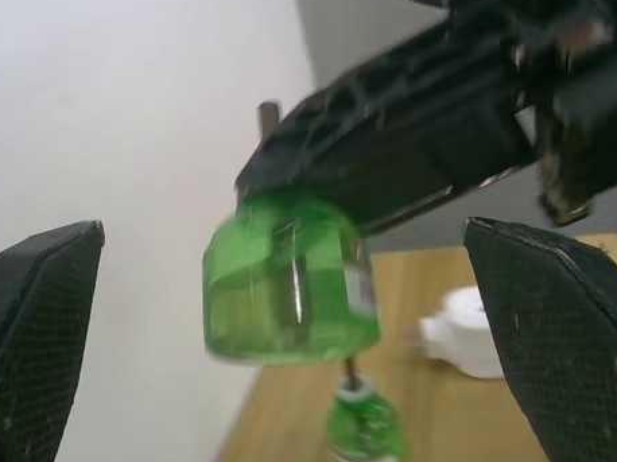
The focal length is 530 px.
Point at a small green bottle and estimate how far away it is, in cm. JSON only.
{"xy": [365, 431], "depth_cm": 29.9}
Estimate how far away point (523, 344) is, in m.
0.08
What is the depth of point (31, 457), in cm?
6.6
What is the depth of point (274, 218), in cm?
11.4
